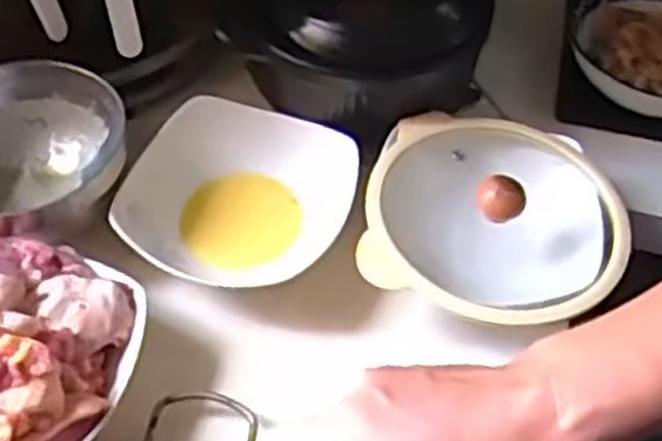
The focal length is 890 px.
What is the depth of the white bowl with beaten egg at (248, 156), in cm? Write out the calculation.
Opposite edges: (130, 168), (345, 226)
True size: about 17.4 cm
Size in the image = sqrt((345 - 130)^2 + (226 - 168)^2) = 223 px
Distance from the camera = focal length * true size / size in the image = 890 * 17.4 / 223 = 69.4 cm
